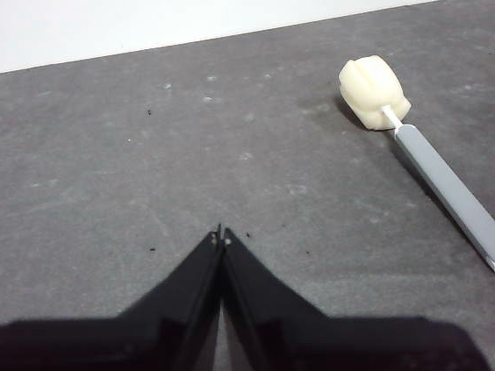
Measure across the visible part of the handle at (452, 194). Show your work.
Real span: about 1.9 cm
Edges: (442, 202), (464, 186)
Apparent span = sqrt((464 - 442)^2 + (202 - 186)^2) = 27 px
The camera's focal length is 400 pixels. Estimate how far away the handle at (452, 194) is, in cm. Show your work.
Depth = focal length * real span / apparent span = 400 * 1.9 / 27 = 28.1 cm
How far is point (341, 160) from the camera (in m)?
0.367
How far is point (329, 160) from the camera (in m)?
0.370
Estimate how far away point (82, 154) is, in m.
0.430
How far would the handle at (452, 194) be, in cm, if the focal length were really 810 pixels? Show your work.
Depth = focal length * real span / apparent span = 810 * 1.9 / 27 = 57.0 cm
